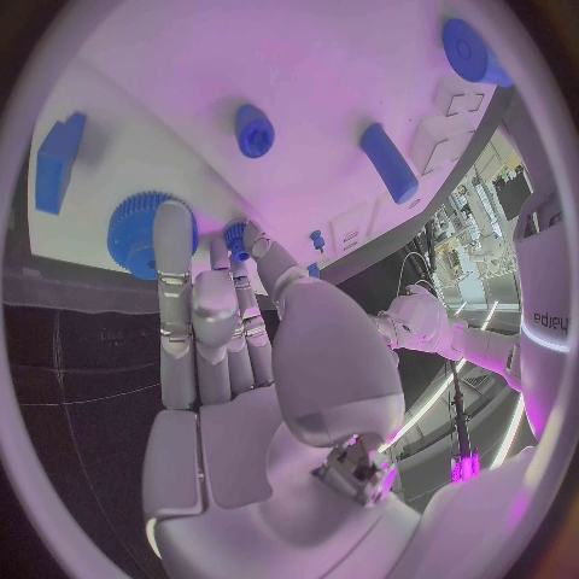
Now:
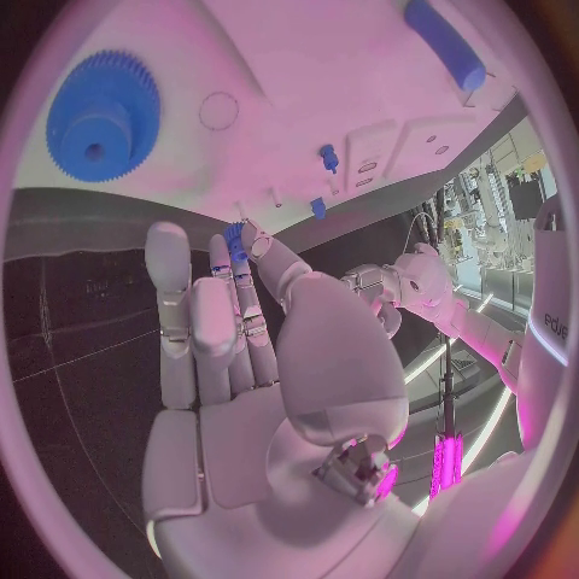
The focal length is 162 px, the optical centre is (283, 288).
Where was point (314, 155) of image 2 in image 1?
[305, 239]
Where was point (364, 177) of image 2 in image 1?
[350, 243]
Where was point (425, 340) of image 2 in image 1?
[433, 370]
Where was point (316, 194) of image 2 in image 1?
[311, 262]
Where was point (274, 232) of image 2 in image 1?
hidden
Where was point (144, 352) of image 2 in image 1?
[154, 403]
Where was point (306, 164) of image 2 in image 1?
[300, 246]
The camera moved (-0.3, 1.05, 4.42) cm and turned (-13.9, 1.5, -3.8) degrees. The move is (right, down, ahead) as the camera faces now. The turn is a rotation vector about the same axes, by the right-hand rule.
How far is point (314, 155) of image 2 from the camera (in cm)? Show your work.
Same point in image 1: (305, 239)
Lens distortion: too large to triangulate
Depth by eye ~ 13.5 cm
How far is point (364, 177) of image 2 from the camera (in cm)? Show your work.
Same point in image 1: (350, 243)
Lens distortion: too large to triangulate
Depth by eye ~ 18.4 cm
